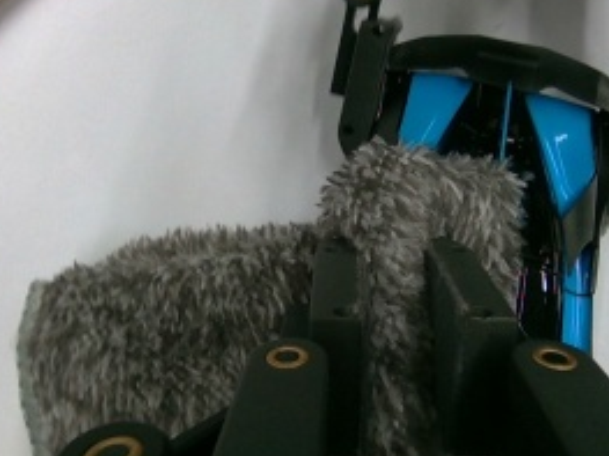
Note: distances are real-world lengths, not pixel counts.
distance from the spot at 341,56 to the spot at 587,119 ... 68 millimeters.
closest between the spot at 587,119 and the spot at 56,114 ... The spot at 587,119.
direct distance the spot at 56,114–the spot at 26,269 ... 53 millimeters.
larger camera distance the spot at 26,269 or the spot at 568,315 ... The spot at 26,269.
